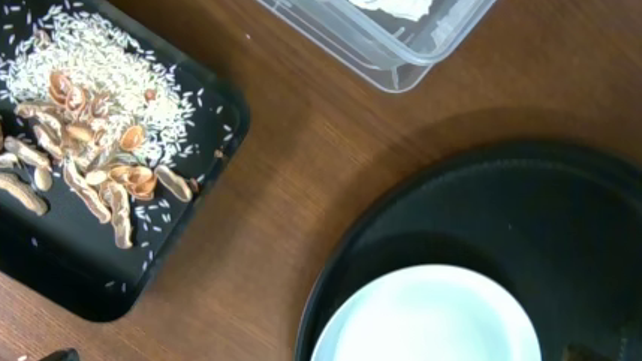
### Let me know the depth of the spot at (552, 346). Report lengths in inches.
16

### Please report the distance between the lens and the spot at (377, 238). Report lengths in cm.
38

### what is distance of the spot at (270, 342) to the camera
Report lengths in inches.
15

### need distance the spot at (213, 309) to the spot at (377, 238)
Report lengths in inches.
5

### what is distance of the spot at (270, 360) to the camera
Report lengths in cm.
37

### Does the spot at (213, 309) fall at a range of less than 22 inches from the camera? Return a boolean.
true

